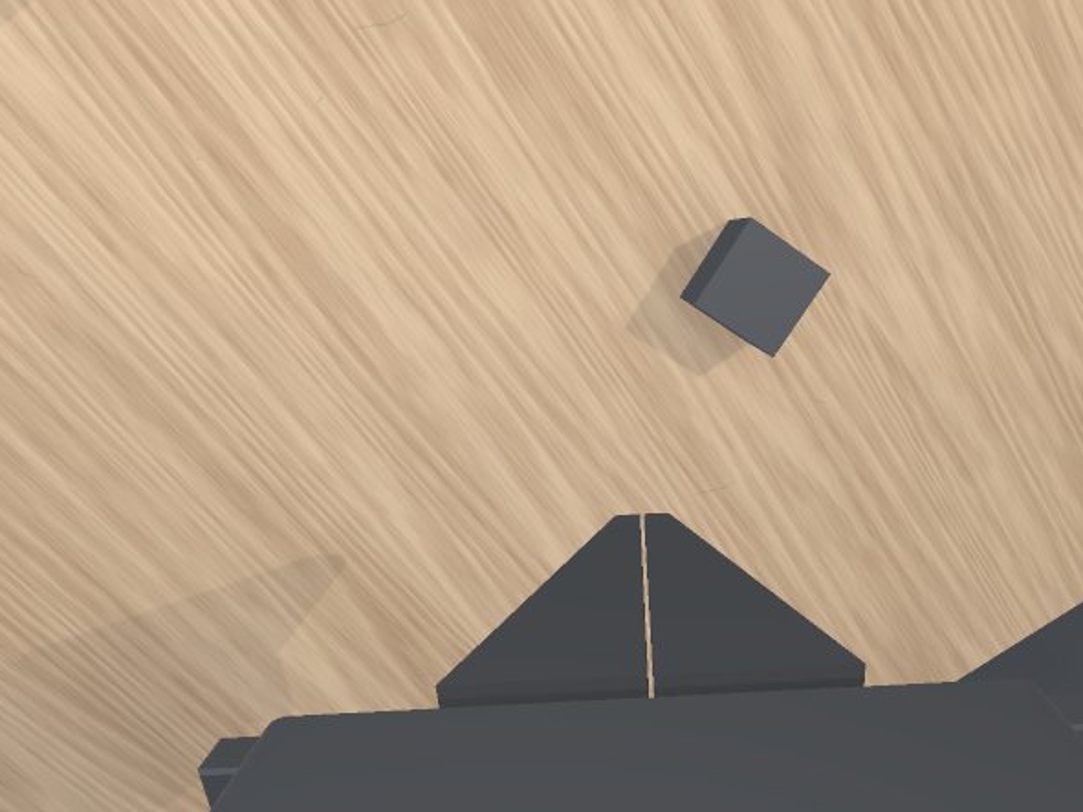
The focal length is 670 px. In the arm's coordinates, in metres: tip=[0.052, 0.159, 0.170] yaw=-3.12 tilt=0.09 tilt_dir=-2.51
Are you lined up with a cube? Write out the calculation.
Cube: at (755, 285)
Spot straight below the gripper: (609, 385)
Error right in the picture ≈ 0.059 m
Error up in the picture ≈ 0.045 m
Picture right, in the arm's axes = (cos(yaw), sin(yaw)) = (cos(-3.12), sin(-3.12)) = (-1.000, -0.022)
Picture up, in the arm's axes = (-sin(yaw), cos(yaw)) = (0.022, -1.000)
Move = error right · picture right + error up · picture up = 0.059 · (-1.000, -0.022) + 0.045 · (0.022, -1.000) = (-0.058, -0.046) m
New position = tip + move = (0.052, 0.159) + (-0.058, -0.046) = (-0.006, 0.113) m
Distance to move = √((-0.058)² + (-0.046)²) = 0.074 m
Lined up (within 0.02 m)? 0.074 ≥ 0.02, so no
